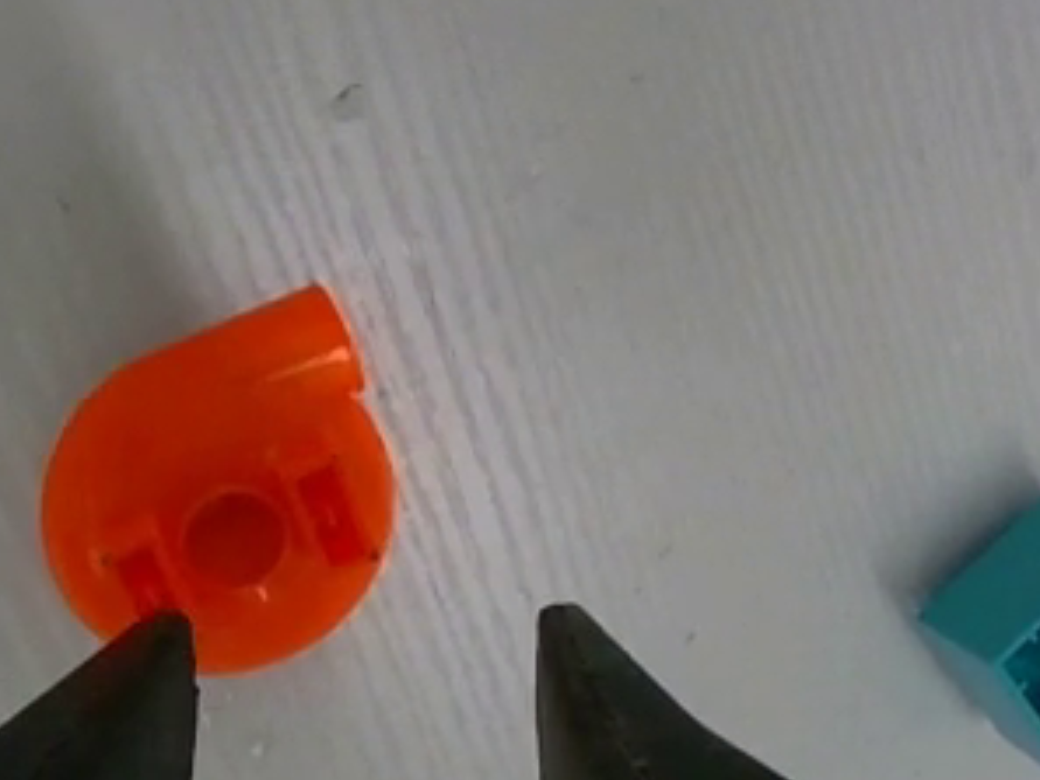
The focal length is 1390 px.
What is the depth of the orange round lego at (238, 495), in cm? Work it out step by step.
Actual span ≈ 4.6 cm
Edge pixels: (55, 569), (380, 439)
Span in the image = √((380 − 55)² + (569 − 439)²) = 350 px
Distance = focal length × actual span ÷ span in the image = 1390 × 4.6 ÷ 350 = 18.3 cm
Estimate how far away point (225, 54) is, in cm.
17.1
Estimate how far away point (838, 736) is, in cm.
22.5
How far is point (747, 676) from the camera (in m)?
0.217
